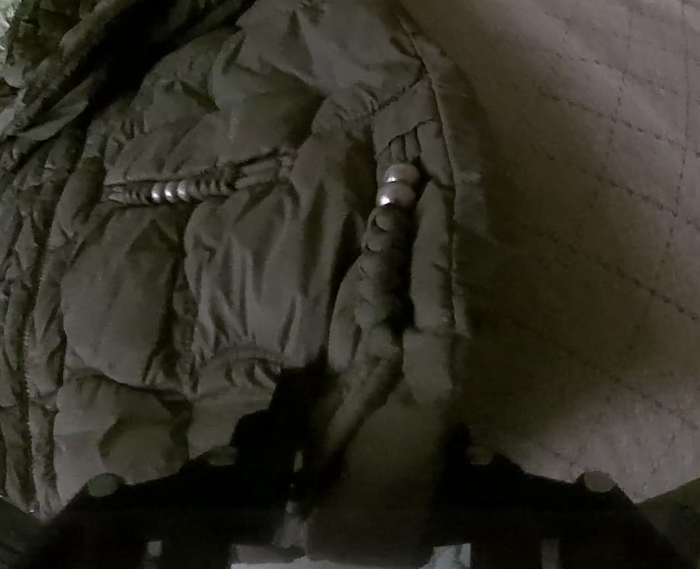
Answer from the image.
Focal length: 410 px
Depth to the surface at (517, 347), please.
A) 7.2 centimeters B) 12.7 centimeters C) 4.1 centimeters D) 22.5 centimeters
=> B) 12.7 centimeters
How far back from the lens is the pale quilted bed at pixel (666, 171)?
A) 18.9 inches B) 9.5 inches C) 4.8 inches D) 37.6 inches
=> C) 4.8 inches
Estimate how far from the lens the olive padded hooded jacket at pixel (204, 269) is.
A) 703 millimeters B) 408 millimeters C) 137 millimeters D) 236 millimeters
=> C) 137 millimeters
